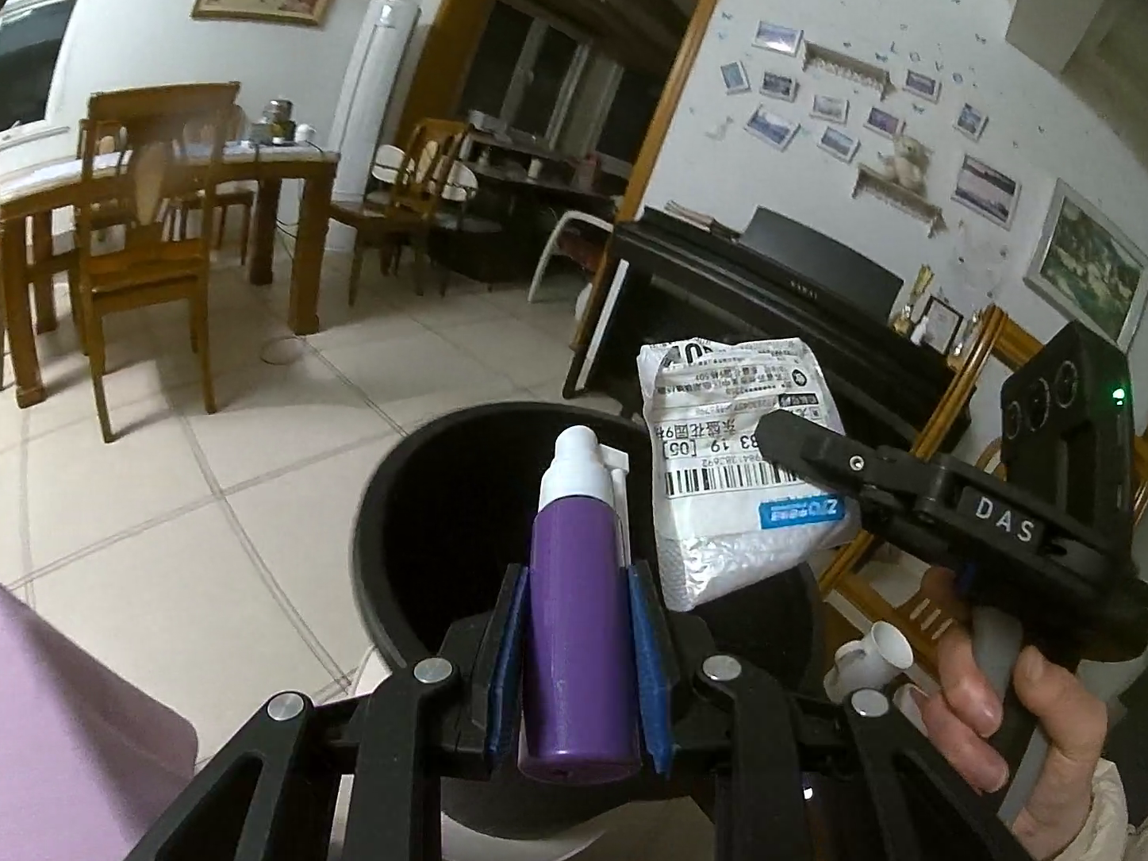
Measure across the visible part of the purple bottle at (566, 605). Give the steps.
True size ≈ 2.2 cm
Edges: (528, 605), (629, 605)
Size in pixels = 629 - 528 = 101 px
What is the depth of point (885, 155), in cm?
144.9
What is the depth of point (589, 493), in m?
0.129
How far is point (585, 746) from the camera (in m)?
0.076
